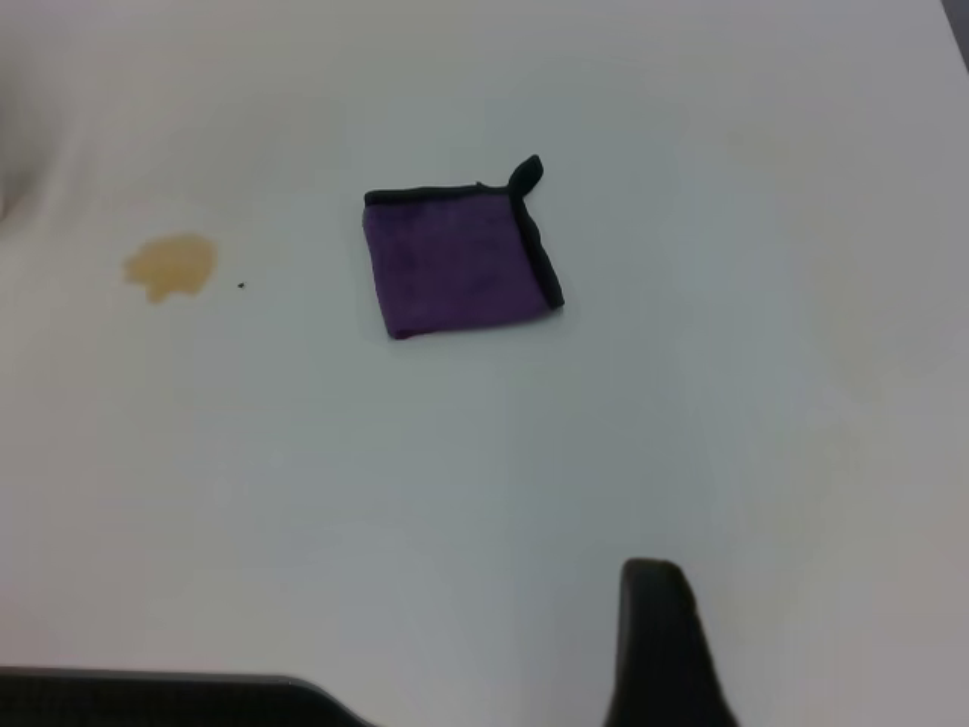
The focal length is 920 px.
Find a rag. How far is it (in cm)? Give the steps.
Pixel: (456, 265)
Endpoints: (373, 270), (539, 236)
Size in the image = √((539 - 373)² + (270 - 236)²) = 169 px
Actual size ≈ 11.0 cm
Depth = focal length · actual size / size in the image = 920 · 11.0 / 169 = 59.9 cm
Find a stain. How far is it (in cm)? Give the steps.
Pixel: (171, 265)
Endpoints: (124, 278), (217, 256)
Size in the image = √((217 - 124)² + (278 - 256)²) = 96 px
Actual size ≈ 5.9 cm
Depth = focal length · actual size / size in the image = 920 · 5.9 / 96 = 56.5 cm
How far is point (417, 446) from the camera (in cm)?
52.6
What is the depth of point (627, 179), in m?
0.64
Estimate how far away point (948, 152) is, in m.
0.65
